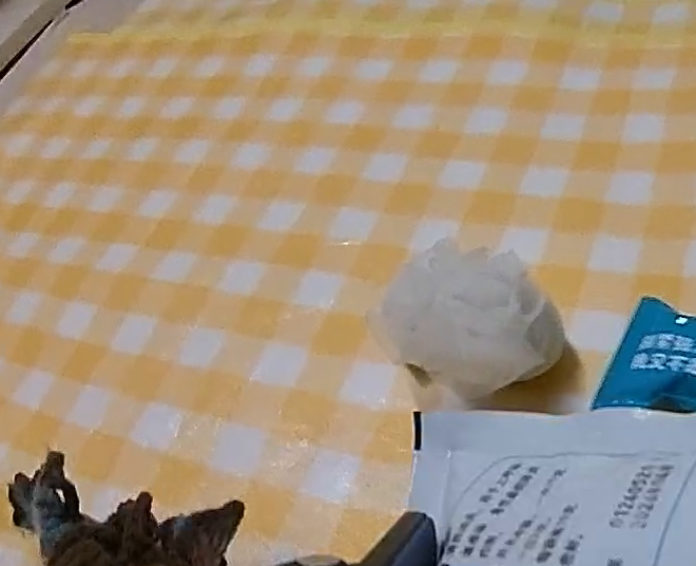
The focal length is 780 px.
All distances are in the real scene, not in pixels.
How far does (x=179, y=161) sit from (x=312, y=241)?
0.405 ft

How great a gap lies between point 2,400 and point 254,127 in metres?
0.206

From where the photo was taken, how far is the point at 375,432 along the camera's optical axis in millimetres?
297

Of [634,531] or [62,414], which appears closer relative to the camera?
[634,531]

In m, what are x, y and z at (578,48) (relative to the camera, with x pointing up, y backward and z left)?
(0.135, -0.419, -0.125)

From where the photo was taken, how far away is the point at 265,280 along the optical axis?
14.48 inches

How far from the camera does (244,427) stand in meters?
0.316

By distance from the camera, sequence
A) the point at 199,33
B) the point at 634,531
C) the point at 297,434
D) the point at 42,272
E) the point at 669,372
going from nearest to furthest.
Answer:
1. the point at 634,531
2. the point at 669,372
3. the point at 297,434
4. the point at 42,272
5. the point at 199,33

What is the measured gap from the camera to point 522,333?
10.59 inches

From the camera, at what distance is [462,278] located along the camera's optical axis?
27.8cm

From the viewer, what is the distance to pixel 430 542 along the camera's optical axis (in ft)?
0.405

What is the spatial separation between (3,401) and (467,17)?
34.4cm

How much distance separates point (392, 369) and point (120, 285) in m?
0.162

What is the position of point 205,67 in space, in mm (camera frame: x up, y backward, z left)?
(144, -517, 102)

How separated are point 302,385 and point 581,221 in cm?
14.0

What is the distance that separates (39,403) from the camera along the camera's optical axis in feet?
1.165

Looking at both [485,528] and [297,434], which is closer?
[485,528]

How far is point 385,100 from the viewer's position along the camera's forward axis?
17.16 inches

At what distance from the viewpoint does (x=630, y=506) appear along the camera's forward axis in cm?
11.0

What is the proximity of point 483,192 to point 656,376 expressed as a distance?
0.143 meters

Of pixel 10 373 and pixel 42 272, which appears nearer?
pixel 10 373

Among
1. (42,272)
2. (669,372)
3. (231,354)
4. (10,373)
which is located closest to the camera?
(669,372)

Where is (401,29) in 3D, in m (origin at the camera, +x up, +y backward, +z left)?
(0.160, -0.479, -0.028)
